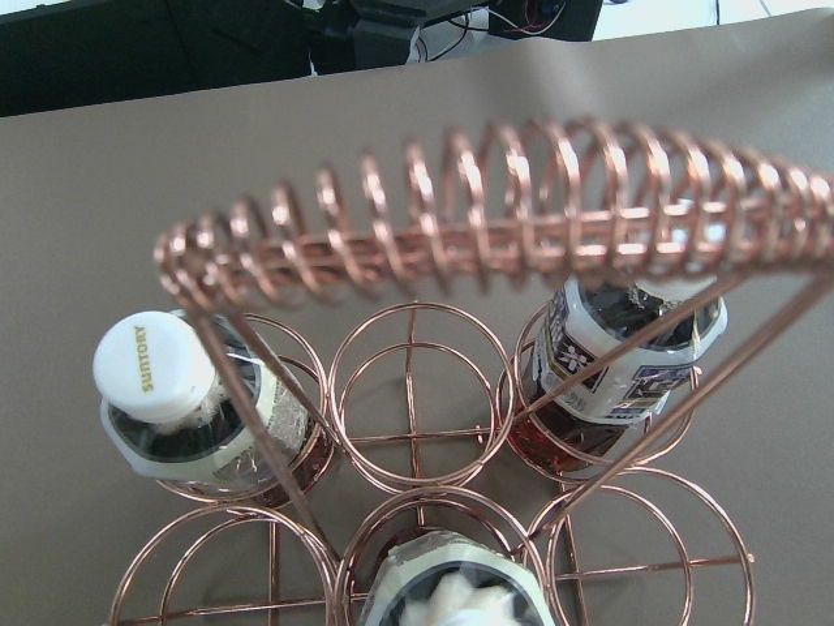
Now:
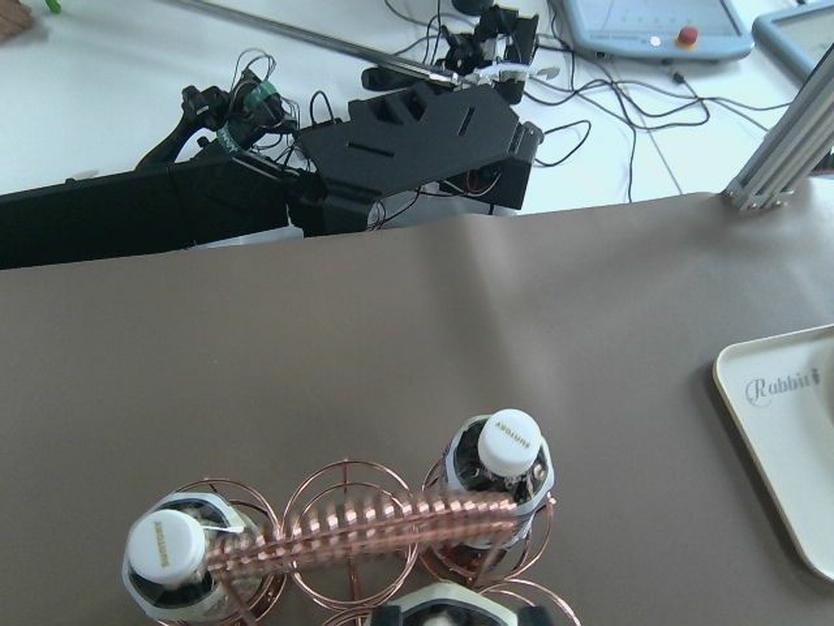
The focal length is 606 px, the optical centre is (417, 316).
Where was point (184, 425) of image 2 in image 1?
hidden
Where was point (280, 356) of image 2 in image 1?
[312, 211]
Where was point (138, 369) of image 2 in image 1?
[139, 229]
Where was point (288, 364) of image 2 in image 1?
[322, 220]
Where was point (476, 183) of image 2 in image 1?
[535, 16]
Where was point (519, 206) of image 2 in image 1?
[589, 40]
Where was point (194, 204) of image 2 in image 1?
[196, 39]
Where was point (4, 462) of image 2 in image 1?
out of view
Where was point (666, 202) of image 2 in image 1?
[778, 22]
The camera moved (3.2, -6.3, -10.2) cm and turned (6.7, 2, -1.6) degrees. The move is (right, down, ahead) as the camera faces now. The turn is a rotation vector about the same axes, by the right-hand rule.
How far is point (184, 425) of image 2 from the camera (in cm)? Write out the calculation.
In image 1: hidden, so can't triangulate
Depth by eye ≈ 50.8 cm
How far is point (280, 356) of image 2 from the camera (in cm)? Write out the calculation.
In image 1: (312, 211)
Lens distortion: small
Without the rotation = (312, 211) rotated by (-6.7, -2, 1.6) degrees = (294, 279)
Shift in y = 279 − 356 = -77 px
Pixels from centre = 279 − 316 = -37 px
Depth = (focal length × move down − pixels from centre × move ahead) ÷ shift = (606 × (-6.3) − (-37) × (-10.2)) ÷ (-77) = (-3817.8 − 377.4) ÷ (-77) = -4195.2 ÷ (-77) = 54.5 cm
